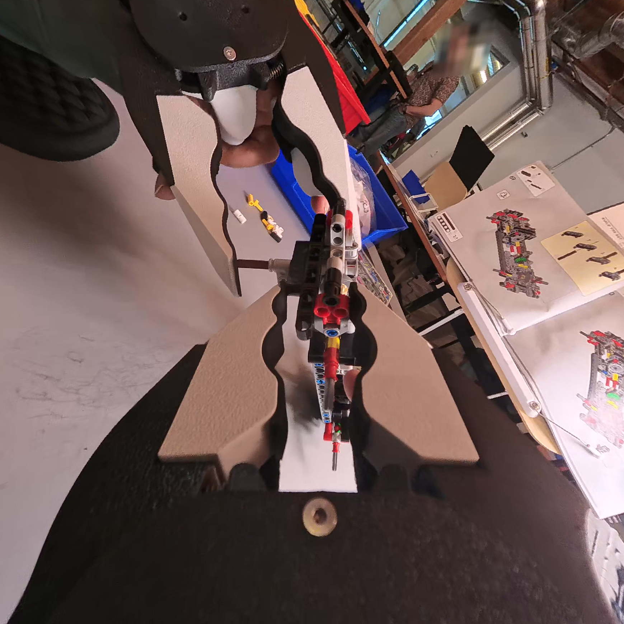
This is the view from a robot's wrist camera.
closer to camera: the spot at <228, 383> or the spot at <81, 309>?
Answer:
The spot at <228, 383> is closer.
Between the spot at <228, 383> and the spot at <31, 244>, what's the distance?
Answer:
They're about 0.204 m apart.
What is the depth value of the spot at <375, 91>?
Answer:
I'd say 3.118 m.
Camera distance of the spot at <31, 244>?
Answer:
Looks like 0.194 m.
When you look at this photo, can you tell me which of the two, the spot at <34, 307> or the spot at <458, 172>, is positioned farther away from the camera that took it?
Answer:
It would be the spot at <458, 172>.
What's the range from the camera to the spot at <30, 140>?
Answer:
The depth is 0.215 m.
Kindly provide the distance between the spot at <458, 172> and the spot at <81, 309>.
Answer:
Around 2.260 m, point to point.
